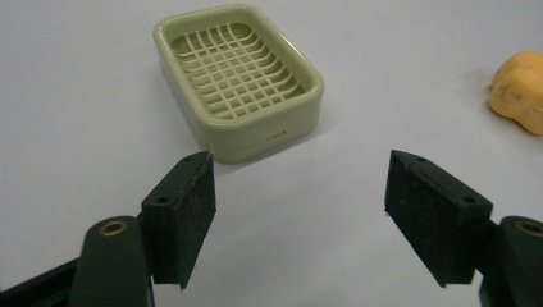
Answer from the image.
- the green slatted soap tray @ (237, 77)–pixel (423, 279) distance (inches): 6.5
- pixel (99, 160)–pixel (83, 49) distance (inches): 4.7
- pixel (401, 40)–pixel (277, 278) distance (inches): 9.6
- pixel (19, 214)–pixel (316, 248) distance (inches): 6.3
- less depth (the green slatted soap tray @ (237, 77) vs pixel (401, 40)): green slatted soap tray @ (237, 77)
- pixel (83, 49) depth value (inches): 9.1
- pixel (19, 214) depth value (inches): 5.8
